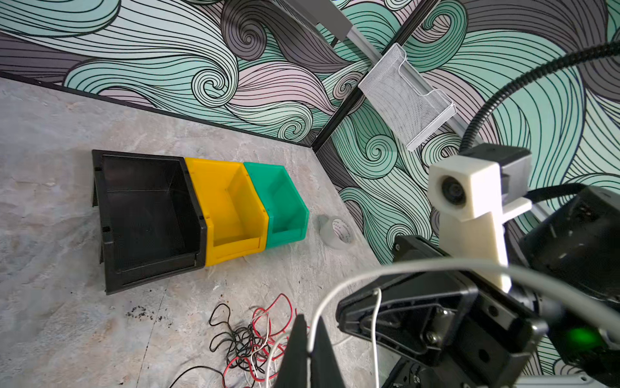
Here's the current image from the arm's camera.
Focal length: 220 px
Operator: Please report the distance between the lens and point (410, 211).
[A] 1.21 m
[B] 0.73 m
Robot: B
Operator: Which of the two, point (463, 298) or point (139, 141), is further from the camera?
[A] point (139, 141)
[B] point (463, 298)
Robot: A
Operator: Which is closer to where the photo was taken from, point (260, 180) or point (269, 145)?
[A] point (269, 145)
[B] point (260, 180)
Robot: B
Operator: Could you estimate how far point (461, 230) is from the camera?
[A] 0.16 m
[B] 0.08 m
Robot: A
